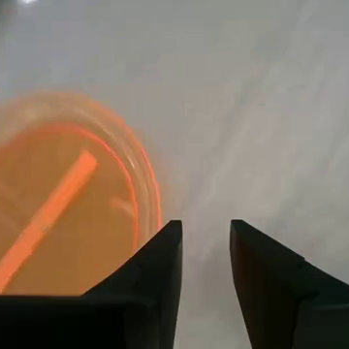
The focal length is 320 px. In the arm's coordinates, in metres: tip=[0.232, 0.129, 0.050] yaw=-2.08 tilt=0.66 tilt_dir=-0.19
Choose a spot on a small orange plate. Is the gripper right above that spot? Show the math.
Small orange plate: pixel (37, 208)
Where the gripper would land: (223, 243)
Offset right in the image ≈ -0.117 m
Offset up in the image ≈ 0.024 m
Image right, in the arm's axes = (cos(yaw), sin(yaw)) = (cos(-2.08), sin(-2.08)) = (-0.487, -0.873)
Image up, in the arm's axes = (-sin(yaw), cos(yaw)) = (0.873, -0.487)
Move = offset right · image right + offset up · image up = -0.117 · (-0.487, -0.873) + 0.024 · (0.873, -0.487) = (0.078, 0.090) m
Target = tip + move = (0.232, 0.129) + (0.078, 0.090) = (0.310, 0.219) m
Distance to move = √(0.078² + 0.090²) = 0.119 m
Lined up (within 0.02 m)? 0.119 ≥ 0.02, so no
